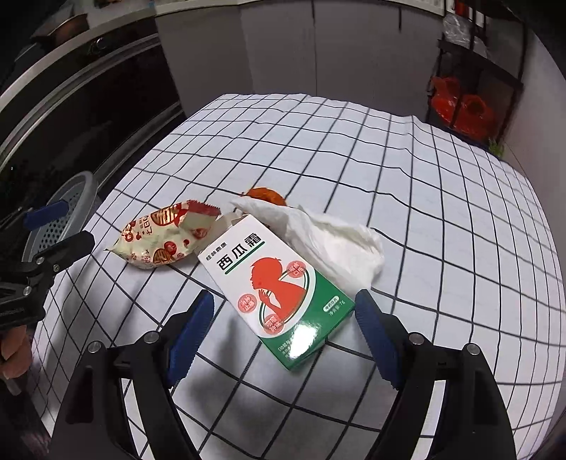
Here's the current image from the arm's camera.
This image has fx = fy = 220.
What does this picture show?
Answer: A black gripper reaches toward a white, red and green carton on a white surface with a dark grid, next to a shiny gold and red packet and a crumpled white tissue or cloth.
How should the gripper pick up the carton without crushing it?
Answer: Grip its opposite sides gently.
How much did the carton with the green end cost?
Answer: Can't tell from the photo.
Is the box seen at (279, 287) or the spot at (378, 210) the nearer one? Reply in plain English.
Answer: The box seen at (279, 287), I think.
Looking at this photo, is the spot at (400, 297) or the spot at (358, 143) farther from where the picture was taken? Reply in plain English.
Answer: The spot at (358, 143) sits farther back.
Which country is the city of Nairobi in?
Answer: Nairobi is in Kenya.
